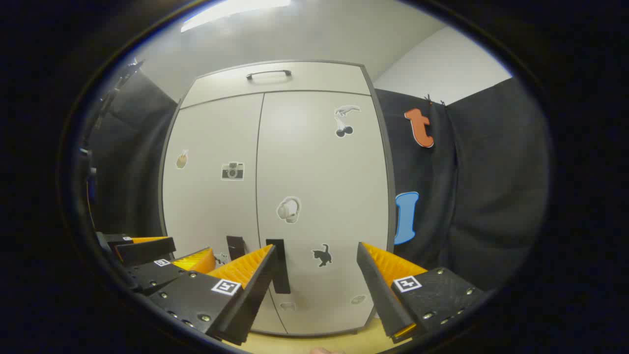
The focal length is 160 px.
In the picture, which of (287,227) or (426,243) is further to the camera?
(426,243)

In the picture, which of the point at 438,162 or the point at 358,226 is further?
the point at 438,162

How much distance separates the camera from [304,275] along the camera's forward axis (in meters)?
0.257

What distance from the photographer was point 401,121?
2.312 feet

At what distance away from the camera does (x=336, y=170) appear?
28.7cm

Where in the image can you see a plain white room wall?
[442,69]

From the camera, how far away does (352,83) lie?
0.327m

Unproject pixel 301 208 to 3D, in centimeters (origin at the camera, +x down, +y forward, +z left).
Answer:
(5.4, 27.2, 2.4)

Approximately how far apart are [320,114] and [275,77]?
17.9 centimetres

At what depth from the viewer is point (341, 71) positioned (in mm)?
333

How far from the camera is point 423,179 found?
0.707 meters

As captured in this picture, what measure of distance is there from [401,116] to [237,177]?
2.792ft

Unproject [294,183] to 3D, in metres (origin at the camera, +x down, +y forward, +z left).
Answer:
(0.006, 0.277, 0.038)

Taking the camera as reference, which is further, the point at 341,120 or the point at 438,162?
the point at 438,162

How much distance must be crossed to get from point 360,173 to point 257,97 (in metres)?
0.296

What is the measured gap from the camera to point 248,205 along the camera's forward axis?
26.5cm

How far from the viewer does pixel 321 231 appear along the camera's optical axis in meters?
0.270

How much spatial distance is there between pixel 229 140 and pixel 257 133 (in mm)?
62
